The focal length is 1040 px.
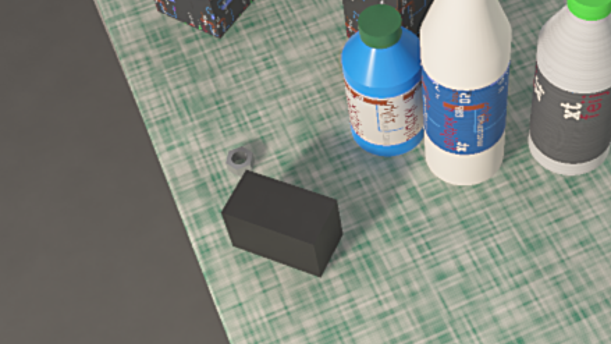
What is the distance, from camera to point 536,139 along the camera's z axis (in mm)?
766

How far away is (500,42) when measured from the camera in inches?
26.17

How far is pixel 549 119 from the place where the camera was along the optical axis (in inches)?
28.81

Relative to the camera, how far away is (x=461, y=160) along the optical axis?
0.754 metres

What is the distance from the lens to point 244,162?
81.6cm

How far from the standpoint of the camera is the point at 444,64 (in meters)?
0.671

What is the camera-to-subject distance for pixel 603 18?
0.661 metres

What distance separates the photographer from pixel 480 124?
0.719 metres

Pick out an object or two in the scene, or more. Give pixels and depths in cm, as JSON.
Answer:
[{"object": "block", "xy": [283, 223], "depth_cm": 72.4}, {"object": "bottle", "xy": [579, 78], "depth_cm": 68.1}]
